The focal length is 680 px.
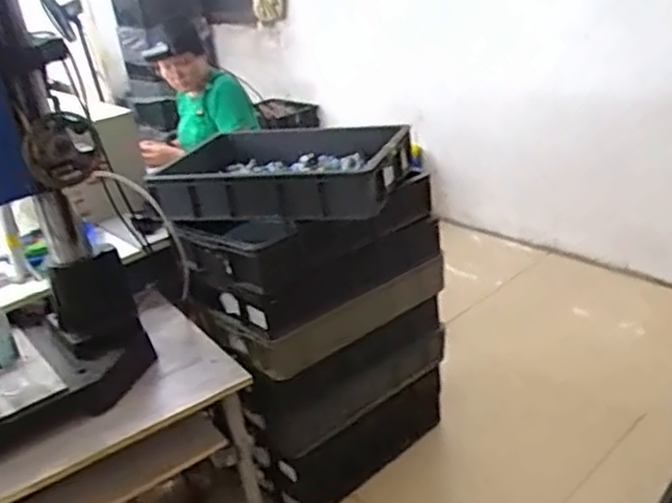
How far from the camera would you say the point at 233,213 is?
5.016ft

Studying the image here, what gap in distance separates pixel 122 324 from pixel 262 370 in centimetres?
33.3

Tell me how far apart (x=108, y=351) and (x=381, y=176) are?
680mm

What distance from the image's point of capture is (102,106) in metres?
1.696

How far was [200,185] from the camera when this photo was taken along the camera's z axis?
148.1 centimetres

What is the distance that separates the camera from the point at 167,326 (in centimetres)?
156.0

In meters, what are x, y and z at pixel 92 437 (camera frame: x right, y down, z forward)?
(-0.444, 0.339, 1.245)

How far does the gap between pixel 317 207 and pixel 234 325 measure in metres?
0.365

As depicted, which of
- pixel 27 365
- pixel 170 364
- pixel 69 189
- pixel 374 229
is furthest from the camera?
pixel 374 229

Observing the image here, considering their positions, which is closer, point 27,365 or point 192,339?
point 27,365

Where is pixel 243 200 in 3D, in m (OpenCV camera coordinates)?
(-0.201, -0.112, 1.490)

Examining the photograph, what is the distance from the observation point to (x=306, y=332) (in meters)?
1.517

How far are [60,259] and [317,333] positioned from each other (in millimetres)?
558

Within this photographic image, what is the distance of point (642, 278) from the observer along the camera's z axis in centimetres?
262.4

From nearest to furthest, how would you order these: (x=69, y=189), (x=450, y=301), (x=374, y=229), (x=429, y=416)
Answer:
(x=69, y=189)
(x=374, y=229)
(x=429, y=416)
(x=450, y=301)

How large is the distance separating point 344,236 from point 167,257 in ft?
1.398

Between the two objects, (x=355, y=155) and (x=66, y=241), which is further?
(x=355, y=155)

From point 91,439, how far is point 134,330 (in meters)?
0.241

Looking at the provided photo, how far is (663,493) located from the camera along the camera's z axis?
1.550 metres

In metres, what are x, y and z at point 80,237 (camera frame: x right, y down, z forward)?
(-0.482, -0.027, 1.288)

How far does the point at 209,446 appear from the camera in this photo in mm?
1434

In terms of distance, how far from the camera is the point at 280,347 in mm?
1520

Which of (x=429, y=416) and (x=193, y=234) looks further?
(x=429, y=416)
